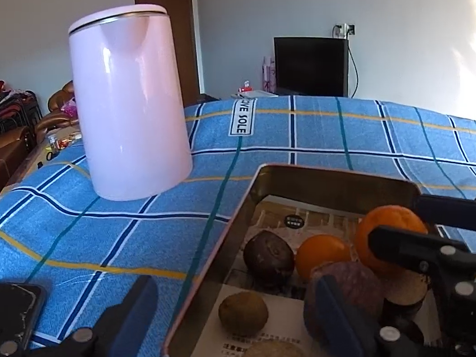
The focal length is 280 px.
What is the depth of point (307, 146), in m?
0.378
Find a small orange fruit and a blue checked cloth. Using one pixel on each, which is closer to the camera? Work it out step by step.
Small orange fruit: at (322, 248), depth ≈ 17.2 cm
Blue checked cloth: at (51, 232), depth ≈ 24.6 cm
Comparison: 17.2 < 24.6
Answer: small orange fruit
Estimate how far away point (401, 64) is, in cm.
115.8
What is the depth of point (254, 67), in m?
2.603
